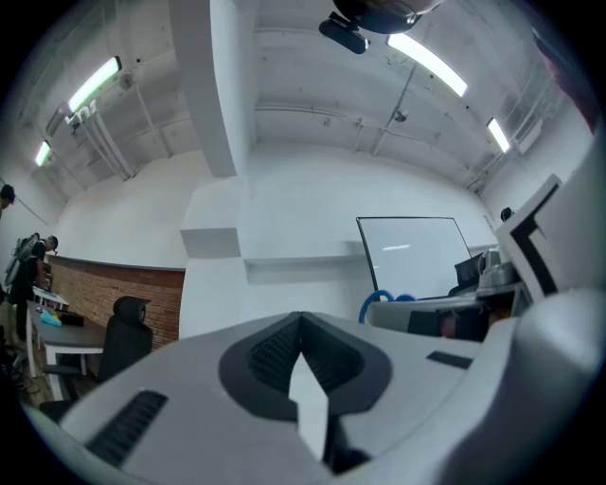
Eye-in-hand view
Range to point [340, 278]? approx. 1.11m
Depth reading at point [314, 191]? approx. 1.32m
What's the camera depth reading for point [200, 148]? approx. 1.55m
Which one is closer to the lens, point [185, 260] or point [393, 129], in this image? point [185, 260]
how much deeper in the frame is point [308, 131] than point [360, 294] approx. 0.56m
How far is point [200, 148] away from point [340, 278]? approx. 2.44m
